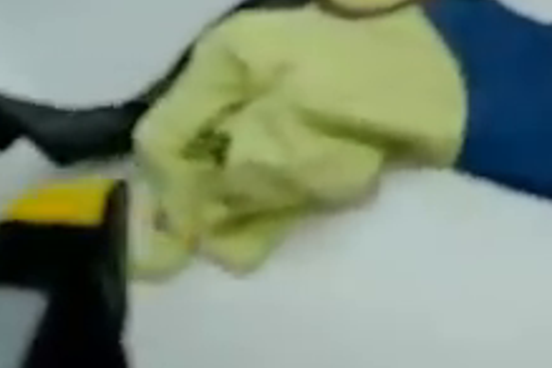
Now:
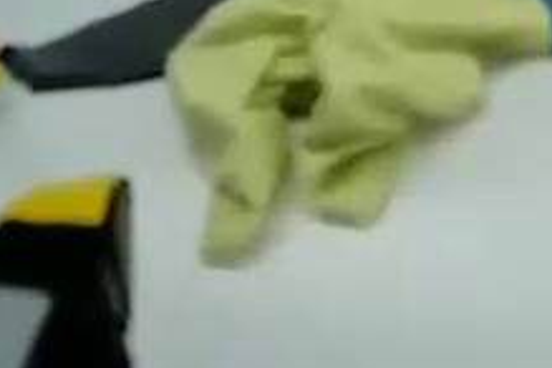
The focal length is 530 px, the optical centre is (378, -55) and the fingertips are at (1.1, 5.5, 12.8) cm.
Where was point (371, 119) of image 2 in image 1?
[259, 189]
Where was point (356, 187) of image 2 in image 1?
[242, 243]
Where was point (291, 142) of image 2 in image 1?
[208, 191]
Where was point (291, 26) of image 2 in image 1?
[242, 84]
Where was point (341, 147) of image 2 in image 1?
[234, 206]
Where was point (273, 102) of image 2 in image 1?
[210, 153]
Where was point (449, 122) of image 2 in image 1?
[338, 207]
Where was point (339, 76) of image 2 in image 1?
[238, 147]
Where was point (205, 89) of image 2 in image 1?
[156, 128]
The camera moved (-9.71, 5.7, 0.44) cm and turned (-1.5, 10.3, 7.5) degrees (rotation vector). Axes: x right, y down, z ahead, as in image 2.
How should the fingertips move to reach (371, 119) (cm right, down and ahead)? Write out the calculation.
Match in image 1: (259, 189)
Lens distortion: noticeable, but triangulation still works here
With the camera's turn undone = (259, 189) rotated by (1.5, -10.3, -7.5) degrees = (190, 205)
Disparity in x = 190 − 371 = -181 px
Pixels from centre = 190 − 378 = -188 px
Depth = (focal length × move right − pixels from centre × move ahead) / disparity = (530 × (-9.71) − (-188) × 0.44) / (-181) = (-5146.3 − (-82.72)) / (-181) = -5063.58 / (-181) = 28.0 cm
Right of the camera ≈ -0.4 cm
Down from the camera ≈ 9.6 cm
Offset = (right, down, depth) − fingertips = (-0.4, 9.6, 28.0) − (1.1, 5.5, 12.8) = (-1.5, 4.1, 15.2) cm
Between the fingers? no
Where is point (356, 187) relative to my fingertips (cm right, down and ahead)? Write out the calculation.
Match in image 1: (242, 243)
Lens distortion: too large to triangulate
Estimated depth ≈ 26.5 cm
Right of the camera ≈ -1.2 cm
Down from the camera ≈ 13.1 cm
Offset = (right, down, depth) − fingertips = (-1.2, 13.1, 26.5) − (1.1, 5.5, 12.8) = (-2.3, 7.6, 13.7) cm
Between the fingers? no
